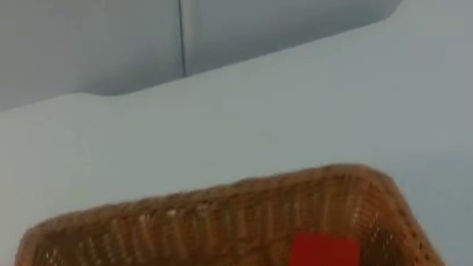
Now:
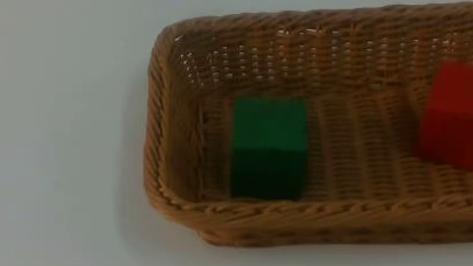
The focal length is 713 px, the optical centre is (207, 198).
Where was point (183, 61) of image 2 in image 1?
[50, 260]
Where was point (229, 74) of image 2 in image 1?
[98, 261]
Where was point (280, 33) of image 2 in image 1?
[142, 218]
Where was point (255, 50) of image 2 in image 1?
[120, 237]
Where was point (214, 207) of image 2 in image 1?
out of view
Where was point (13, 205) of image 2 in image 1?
out of view
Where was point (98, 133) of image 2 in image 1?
out of view
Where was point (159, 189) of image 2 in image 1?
out of view
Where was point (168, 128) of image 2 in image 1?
out of view
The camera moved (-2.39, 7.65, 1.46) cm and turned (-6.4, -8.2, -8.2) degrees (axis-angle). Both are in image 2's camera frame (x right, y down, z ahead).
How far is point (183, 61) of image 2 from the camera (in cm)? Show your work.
Same point in image 1: (50, 260)
Lens distortion: small
Corrected for the turn = (50, 260) rotated by (6.4, 8.2, 8.2) degrees = (153, 165)
Shift in y = 165 − 61 = 104 px
Pixels from centre = 165 − 198 = -33 px
Depth = (focal length × move down − pixels from centre × move ahead) / shift = (713 × 7.65 − (-33) × 1.46) / 104 = (5454.45 − (-48.18)) / 104 = 5502.63 / 104 = 52.9 cm
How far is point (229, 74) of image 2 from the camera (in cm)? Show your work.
Same point in image 1: (98, 261)
Lens distortion: small
Corrected for the turn = (98, 261) rotated by (6.4, 8.2, 8.2) degrees = (199, 172)
Shift in y = 172 − 74 = 98 px
Pixels from centre = 172 − 198 = -26 px
Depth = (focal length × move down − pixels from centre × move ahead) / shift = (713 × 7.65 − (-26) × 1.46) / 98 = (5454.45 − (-37.96)) / 98 = 5492.41 / 98 = 56.0 cm
